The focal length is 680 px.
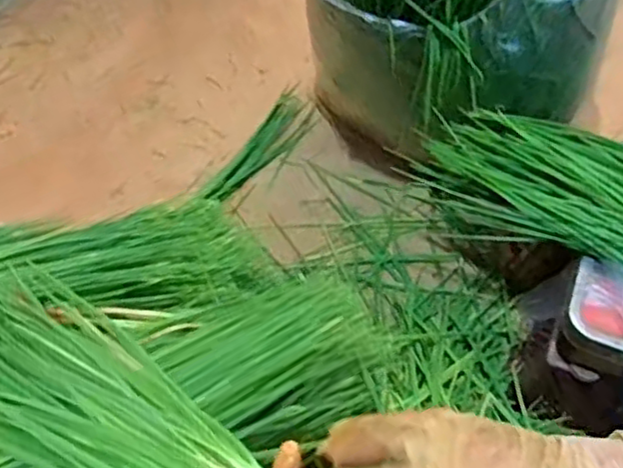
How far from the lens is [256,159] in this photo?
1234 mm

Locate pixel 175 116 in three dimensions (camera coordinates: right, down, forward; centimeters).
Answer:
(-25.7, -22.3, 131.9)

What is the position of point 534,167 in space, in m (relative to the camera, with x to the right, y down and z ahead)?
(0.282, -0.084, 0.842)

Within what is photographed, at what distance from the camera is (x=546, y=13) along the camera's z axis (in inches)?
33.01

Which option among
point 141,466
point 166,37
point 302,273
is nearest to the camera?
point 141,466

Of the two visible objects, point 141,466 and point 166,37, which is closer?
point 141,466

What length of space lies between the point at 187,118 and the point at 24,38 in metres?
0.44

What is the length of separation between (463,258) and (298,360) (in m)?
0.53

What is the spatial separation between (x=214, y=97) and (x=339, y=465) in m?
1.02

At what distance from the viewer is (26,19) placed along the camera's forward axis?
1503 mm

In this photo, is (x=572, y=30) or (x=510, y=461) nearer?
(x=510, y=461)

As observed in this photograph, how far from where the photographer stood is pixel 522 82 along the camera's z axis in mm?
917

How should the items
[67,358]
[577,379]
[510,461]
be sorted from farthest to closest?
1. [577,379]
2. [67,358]
3. [510,461]

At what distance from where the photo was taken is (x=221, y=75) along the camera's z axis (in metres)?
1.38

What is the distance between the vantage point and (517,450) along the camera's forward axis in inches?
15.45

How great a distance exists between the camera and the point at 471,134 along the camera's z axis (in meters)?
0.89

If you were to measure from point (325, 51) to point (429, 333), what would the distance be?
0.45 m

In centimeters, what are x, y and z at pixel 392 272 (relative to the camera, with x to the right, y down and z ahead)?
(13.0, 6.1, 107.3)

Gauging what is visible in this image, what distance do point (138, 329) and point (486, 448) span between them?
43.0 cm

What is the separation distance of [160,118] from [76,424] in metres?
0.87

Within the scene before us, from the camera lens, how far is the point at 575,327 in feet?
2.48

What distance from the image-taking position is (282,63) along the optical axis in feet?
4.56

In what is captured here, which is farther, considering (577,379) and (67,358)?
(577,379)
